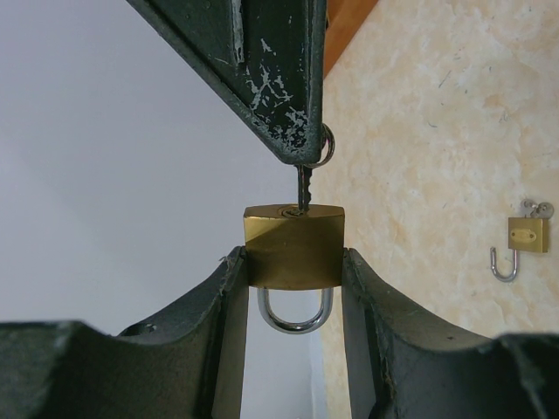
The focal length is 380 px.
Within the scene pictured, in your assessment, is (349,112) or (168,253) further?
(168,253)

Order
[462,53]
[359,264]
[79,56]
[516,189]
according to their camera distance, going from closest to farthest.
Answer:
1. [359,264]
2. [516,189]
3. [462,53]
4. [79,56]

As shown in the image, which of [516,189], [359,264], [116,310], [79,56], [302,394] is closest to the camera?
[359,264]

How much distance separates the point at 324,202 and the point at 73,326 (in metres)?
0.681

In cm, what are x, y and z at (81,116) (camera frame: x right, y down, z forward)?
(-33.9, -16.0, 66.0)

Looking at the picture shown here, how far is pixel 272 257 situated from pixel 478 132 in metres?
0.356

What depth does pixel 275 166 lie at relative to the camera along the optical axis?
78.7cm

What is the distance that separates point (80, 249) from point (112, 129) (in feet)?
0.700

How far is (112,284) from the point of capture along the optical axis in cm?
63.5

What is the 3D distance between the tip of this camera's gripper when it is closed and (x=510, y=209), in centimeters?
31.0

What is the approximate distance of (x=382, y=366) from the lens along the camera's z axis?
7.2 centimetres

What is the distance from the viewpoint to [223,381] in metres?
0.083

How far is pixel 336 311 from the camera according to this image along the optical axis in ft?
2.172

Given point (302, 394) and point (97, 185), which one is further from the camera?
point (302, 394)

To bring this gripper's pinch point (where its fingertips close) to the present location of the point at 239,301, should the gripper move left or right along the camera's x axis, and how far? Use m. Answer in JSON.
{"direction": "left", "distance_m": 0.018}

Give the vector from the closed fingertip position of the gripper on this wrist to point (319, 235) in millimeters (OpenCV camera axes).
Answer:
(7, -10, -16)

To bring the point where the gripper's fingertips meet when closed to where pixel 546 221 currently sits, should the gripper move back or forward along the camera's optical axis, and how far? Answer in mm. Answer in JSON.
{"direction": "forward", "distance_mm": 177}

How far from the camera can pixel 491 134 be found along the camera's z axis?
15.18 inches

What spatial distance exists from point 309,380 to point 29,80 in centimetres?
73.2

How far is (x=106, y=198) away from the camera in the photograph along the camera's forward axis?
2.142 ft

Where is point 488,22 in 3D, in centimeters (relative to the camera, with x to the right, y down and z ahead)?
(22.4, -20.0, 38.9)

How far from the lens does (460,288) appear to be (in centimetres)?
41.9

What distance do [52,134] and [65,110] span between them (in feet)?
0.159

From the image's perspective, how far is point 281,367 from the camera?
722 millimetres

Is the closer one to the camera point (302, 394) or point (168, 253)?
point (168, 253)

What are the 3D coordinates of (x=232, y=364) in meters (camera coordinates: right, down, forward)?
(-0.012, 0.039, 0.096)

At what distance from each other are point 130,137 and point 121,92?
0.284 ft
